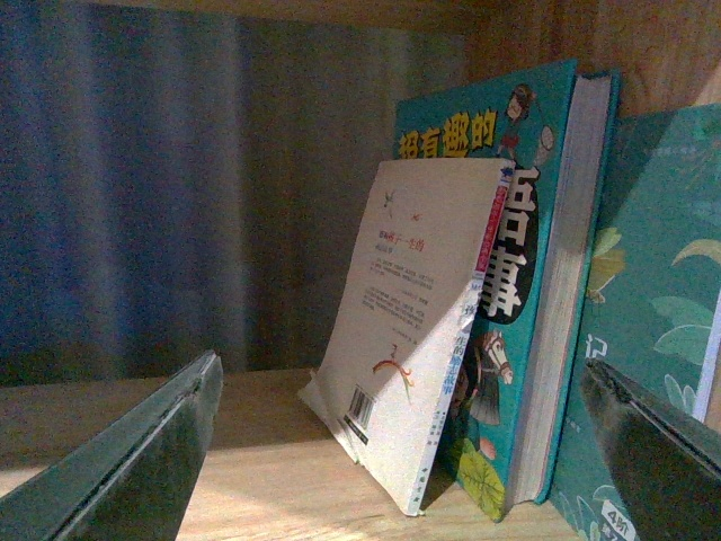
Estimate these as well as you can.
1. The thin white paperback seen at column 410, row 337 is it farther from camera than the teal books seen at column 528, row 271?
Yes.
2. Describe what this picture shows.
Between two dark gripper fingers, a white paperback with Chinese text leans against thicker teal books on a wooden shelf.
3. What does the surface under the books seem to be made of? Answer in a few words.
Light-coloured wood
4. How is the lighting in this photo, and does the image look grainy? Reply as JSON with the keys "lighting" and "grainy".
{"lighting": "dim and uneven, with brighter light falling on some surfaces", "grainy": true}
